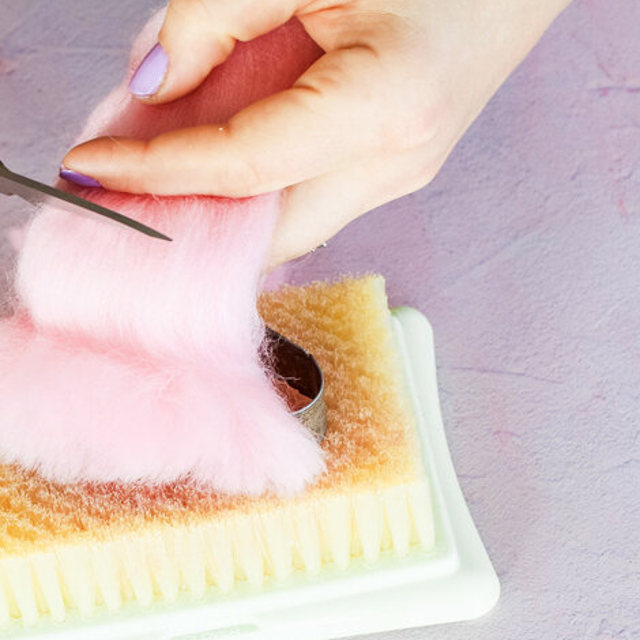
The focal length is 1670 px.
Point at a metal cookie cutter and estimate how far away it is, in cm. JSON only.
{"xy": [300, 380], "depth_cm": 49.1}
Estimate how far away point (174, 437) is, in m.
0.464
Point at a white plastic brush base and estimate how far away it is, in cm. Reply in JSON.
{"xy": [221, 614], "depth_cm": 49.1}
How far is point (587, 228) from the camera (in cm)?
55.8
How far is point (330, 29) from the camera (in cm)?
46.5
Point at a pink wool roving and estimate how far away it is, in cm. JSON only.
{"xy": [142, 322], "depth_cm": 46.0}
